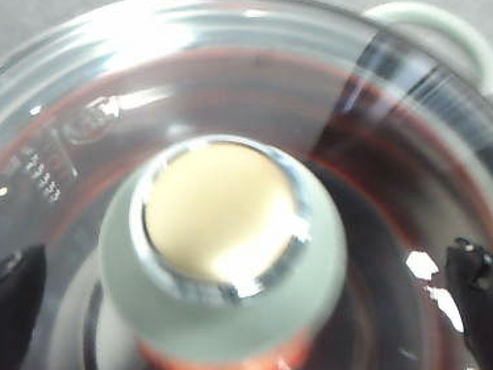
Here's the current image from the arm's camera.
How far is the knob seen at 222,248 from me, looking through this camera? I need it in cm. About 14.9 cm from the camera.
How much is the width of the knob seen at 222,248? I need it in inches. Around 1.5 in across.
